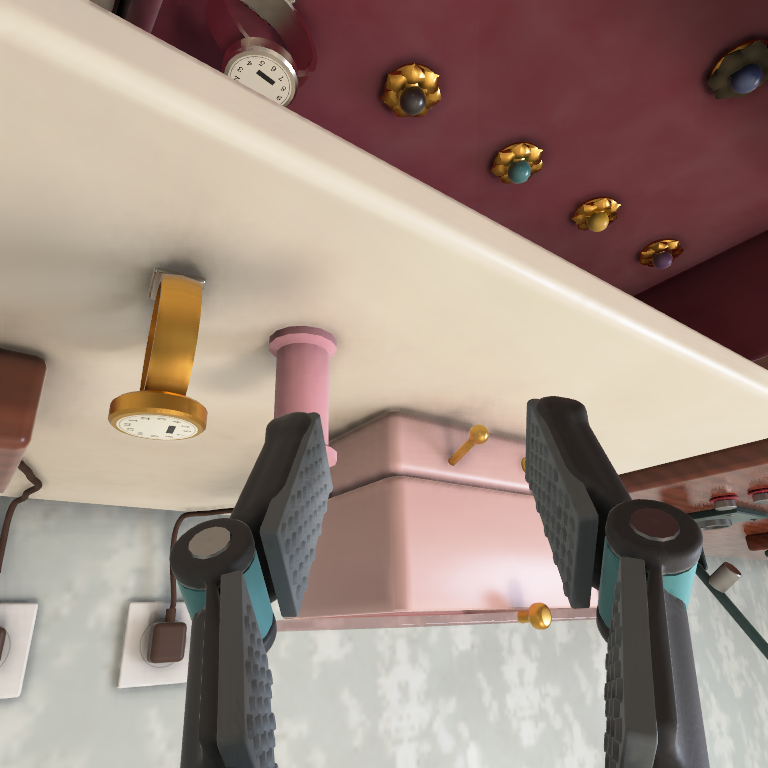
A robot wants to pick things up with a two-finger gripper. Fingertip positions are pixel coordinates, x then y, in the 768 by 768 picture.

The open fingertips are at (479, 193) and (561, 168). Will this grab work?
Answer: No

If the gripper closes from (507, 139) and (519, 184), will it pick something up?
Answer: Yes

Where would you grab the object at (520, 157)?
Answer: [[473, 173], [560, 149]]

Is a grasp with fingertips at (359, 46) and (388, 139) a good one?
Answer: No

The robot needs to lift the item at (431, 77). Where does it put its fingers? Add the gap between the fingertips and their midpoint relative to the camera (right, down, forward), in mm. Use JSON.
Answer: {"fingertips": [[363, 96], [460, 84]], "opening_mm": 56, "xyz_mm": [16, -170, 322]}

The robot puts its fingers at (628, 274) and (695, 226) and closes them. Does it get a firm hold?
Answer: Yes

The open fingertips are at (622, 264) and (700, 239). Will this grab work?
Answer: Yes

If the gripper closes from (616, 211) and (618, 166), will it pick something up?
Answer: No

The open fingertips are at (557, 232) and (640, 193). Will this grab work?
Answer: Yes

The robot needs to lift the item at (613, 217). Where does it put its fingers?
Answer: [[590, 182], [602, 237]]

